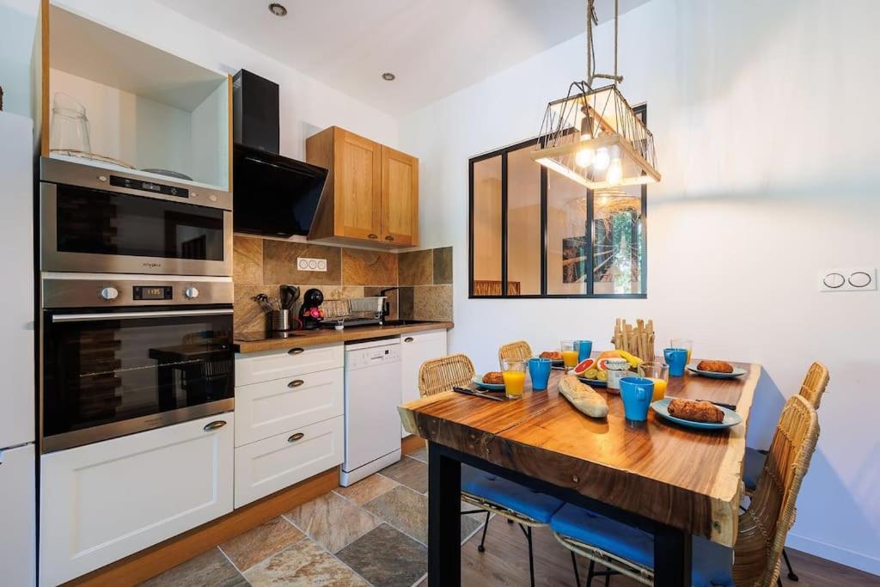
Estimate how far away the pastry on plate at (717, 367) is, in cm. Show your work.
Endpoints: (696, 365), (733, 367)
Real size ≈ 16.0 cm
Apparent size = √((733 − 696)² + (367 − 365)²) = 37 px
Focal length ≈ 380 px
Depth = focal length × real size / apparent size = 380 × 16.0 / 37 = 164.3 cm
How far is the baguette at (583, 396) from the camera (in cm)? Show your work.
Endpoints: (559, 379), (607, 415)
Real size ≈ 17.6 cm
Apparent size = √((607 − 559)² + (415 − 379)²) = 60 px
Depth = focal length × real size / apparent size = 380 × 17.6 / 60 = 111.5 cm
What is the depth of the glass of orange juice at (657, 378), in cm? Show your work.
Endpoints: (644, 362), (662, 399)
Real size ≈ 15.4 cm
Apparent size = √((662 − 644)² + (399 − 362)²) = 41 px
Depth = focal length × real size / apparent size = 380 × 15.4 / 41 = 142.7 cm
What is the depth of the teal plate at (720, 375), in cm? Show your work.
Endpoints: (687, 367), (746, 373)
Real size ≈ 25.3 cm
Apparent size = √((746 − 687)² + (373 − 367)²) = 59 px
Depth = focal length × real size / apparent size = 380 × 25.3 / 59 = 162.9 cm
